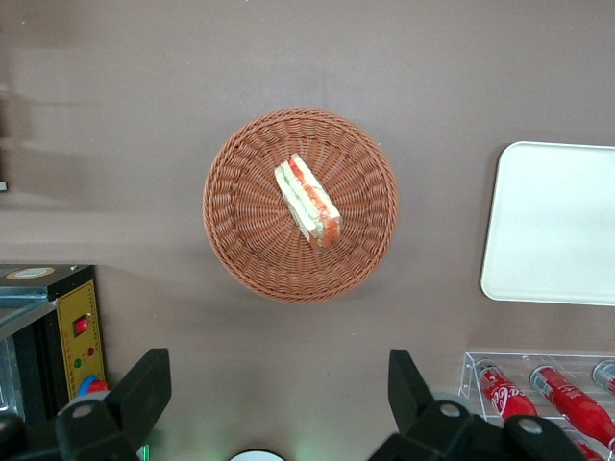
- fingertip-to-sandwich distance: 0.359 m
